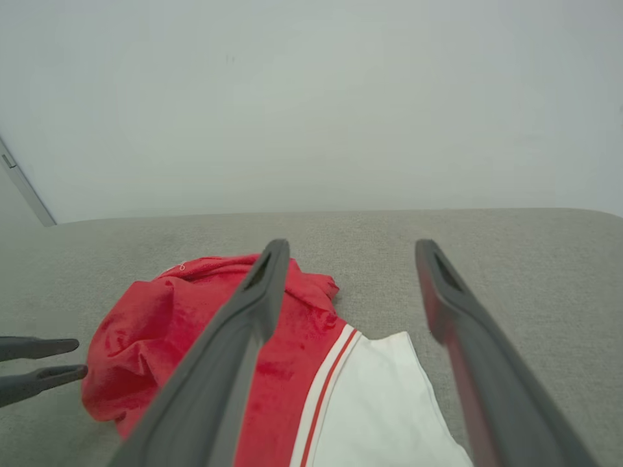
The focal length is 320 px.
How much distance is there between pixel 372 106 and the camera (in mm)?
580

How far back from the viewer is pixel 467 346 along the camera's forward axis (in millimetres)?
69

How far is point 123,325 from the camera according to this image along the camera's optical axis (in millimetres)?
268

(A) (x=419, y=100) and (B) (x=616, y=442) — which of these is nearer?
(B) (x=616, y=442)

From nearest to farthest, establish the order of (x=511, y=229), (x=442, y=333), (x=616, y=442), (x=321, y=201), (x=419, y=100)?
(x=442, y=333) < (x=616, y=442) < (x=511, y=229) < (x=419, y=100) < (x=321, y=201)

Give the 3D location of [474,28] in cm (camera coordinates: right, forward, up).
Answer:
(26.3, 48.0, 33.5)

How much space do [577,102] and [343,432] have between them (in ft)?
2.08

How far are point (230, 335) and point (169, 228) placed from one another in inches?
21.22

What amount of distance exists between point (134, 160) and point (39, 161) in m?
0.28

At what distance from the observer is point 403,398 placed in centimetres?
24.1

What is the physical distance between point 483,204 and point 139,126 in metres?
0.76

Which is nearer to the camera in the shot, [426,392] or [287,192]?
[426,392]

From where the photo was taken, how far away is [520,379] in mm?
60

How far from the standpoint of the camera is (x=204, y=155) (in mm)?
721

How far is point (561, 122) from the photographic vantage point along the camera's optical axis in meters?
0.51

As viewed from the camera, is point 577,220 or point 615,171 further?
point 615,171

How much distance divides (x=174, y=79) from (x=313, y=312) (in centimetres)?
58.1

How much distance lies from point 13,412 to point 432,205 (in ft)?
2.20

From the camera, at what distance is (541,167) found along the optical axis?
560mm

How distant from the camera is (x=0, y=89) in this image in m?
0.76

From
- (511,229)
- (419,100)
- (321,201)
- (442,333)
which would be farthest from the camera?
(321,201)

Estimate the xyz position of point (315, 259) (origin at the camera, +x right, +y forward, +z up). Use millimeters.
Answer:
(5, 407, -32)

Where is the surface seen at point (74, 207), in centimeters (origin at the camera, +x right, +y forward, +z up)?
(-63.1, 90.3, 7.1)
